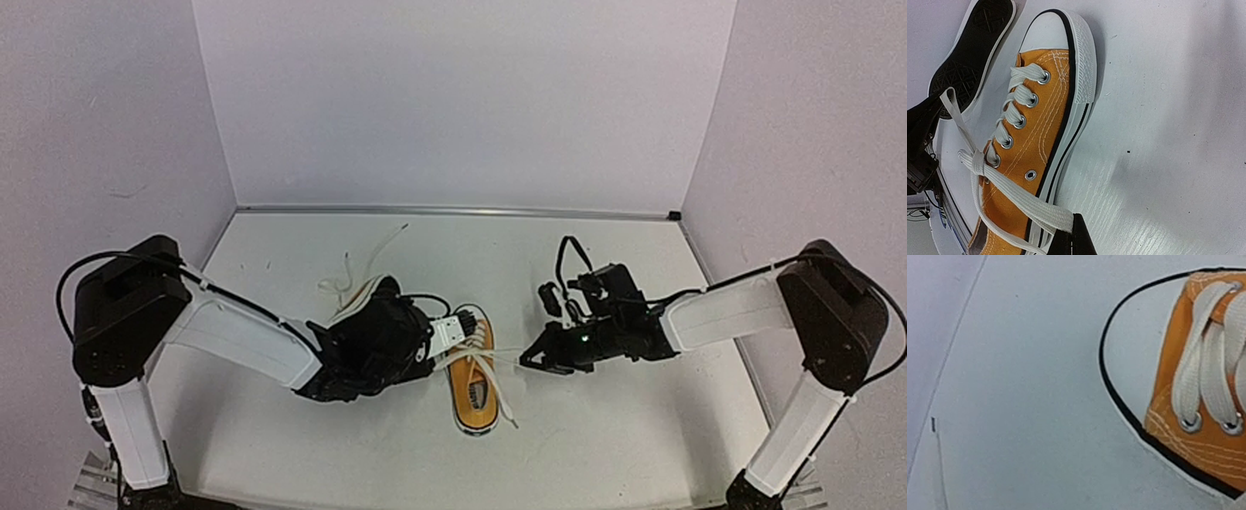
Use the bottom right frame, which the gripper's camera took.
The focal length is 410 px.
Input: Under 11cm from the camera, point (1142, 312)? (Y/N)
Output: N
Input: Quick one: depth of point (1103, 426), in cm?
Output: 22.4
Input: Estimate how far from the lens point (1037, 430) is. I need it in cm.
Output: 27.3
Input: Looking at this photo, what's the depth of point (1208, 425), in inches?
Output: 5.0
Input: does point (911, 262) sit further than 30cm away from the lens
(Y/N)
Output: Y
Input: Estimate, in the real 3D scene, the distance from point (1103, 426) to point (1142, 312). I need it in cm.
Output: 8.4
